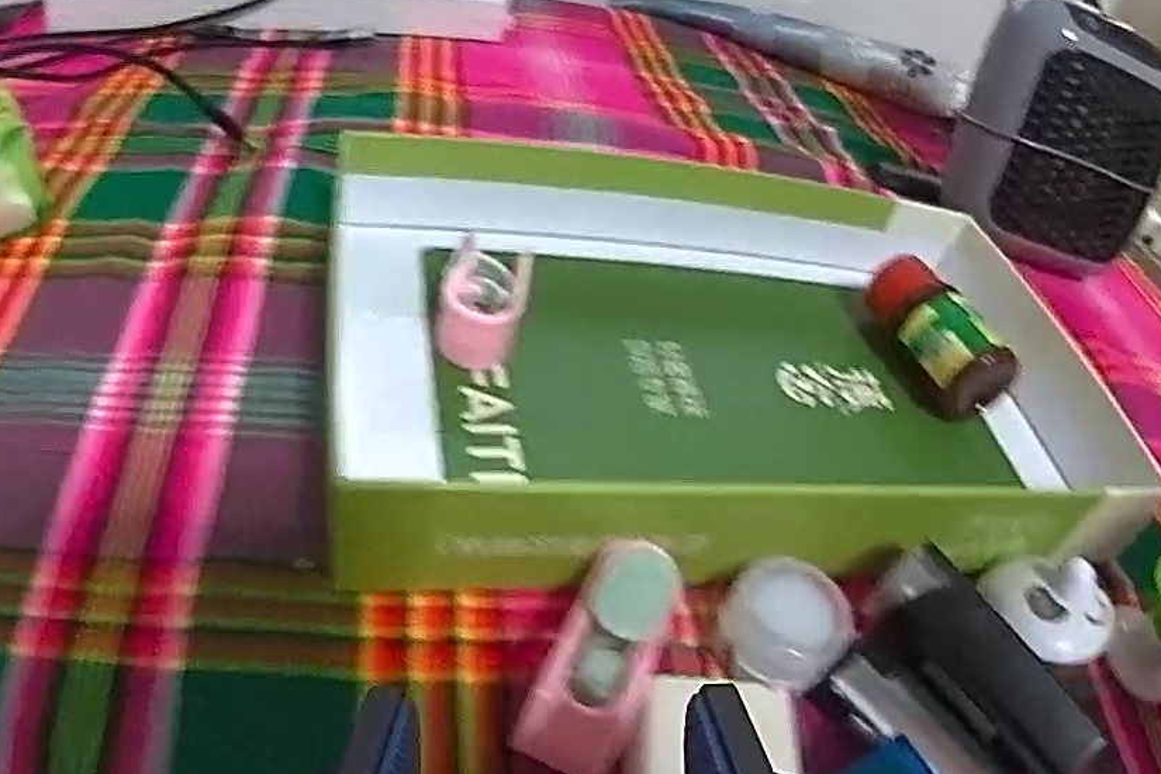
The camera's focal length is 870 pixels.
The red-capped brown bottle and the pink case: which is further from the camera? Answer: the red-capped brown bottle
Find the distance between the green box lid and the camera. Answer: 24.4 cm
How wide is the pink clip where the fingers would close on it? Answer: 2.3 cm
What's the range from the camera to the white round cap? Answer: 17.8 cm
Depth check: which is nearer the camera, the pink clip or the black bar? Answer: the black bar
